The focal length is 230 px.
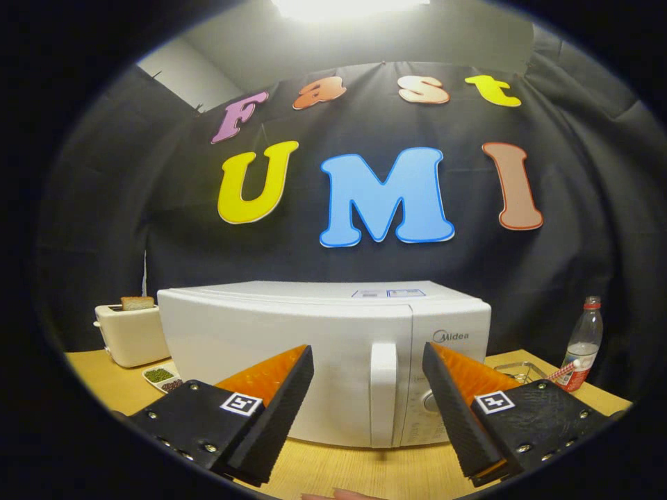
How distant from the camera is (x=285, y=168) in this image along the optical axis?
0.63 metres

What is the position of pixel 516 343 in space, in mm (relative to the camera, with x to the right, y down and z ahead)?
(470, 283, 403)

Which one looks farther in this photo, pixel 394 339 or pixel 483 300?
pixel 483 300

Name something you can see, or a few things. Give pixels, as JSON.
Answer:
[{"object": "plastic bottle", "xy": [583, 344]}, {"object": "white microwave", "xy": [279, 348]}, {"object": "control panel", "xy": [431, 412]}, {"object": "cream toaster", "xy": [130, 333]}, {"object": "wooden table", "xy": [364, 473]}, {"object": "bread slice", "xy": [138, 303]}]

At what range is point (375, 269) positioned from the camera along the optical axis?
0.51 m

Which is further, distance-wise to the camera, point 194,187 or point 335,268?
point 194,187

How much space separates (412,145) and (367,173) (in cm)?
15.7

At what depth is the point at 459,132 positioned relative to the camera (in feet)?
1.59

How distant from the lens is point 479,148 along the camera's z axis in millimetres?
461

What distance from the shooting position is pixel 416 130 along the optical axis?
1.732 ft

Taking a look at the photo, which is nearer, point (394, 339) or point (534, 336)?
point (394, 339)

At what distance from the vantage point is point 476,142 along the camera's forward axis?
46.6 cm

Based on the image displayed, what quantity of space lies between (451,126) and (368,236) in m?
0.45

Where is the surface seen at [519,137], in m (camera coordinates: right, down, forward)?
(0.527, -0.403, 0.422)

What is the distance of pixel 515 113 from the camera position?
16.95 inches

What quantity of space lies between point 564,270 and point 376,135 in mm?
670

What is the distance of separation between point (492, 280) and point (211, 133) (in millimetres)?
1230

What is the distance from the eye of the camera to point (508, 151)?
0.43 m
